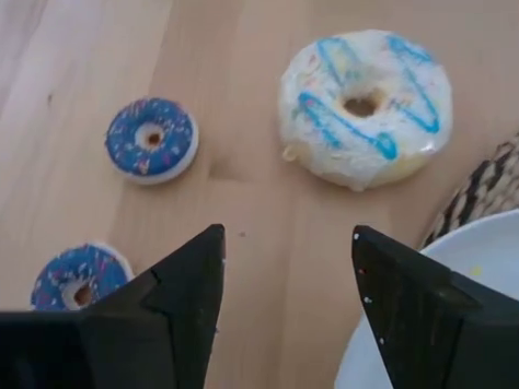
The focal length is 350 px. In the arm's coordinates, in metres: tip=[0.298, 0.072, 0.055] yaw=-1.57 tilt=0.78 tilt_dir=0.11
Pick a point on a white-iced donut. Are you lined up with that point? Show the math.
White-iced donut: at (365, 93)
Where the gripper would land, going straight down: (292, 283)
Gap right in the picture ≈ 0.039 m
Gap up in the picture ≈ 0.085 m
Picture right, in the arm's axes = (cos(yaw), sin(yaw)) = (cos(-1.57), sin(-1.57)) = (0.001, -1.000)
Picture up, in the arm's axes = (-sin(yaw), cos(yaw)) = (1.000, 0.001)
Move = gap right · picture right + gap up · picture up = 0.039 · (0.001, -1.000) + 0.085 · (1.000, 0.001) = (0.085, -0.039) m
Target = tip + move = (0.298, 0.072) + (0.085, -0.039) = (0.383, 0.033) m
Length of the move = √(0.085² + (-0.039)²) = 0.094 m
Lined up (within 0.02 m)? 0.094 ≥ 0.02, so no
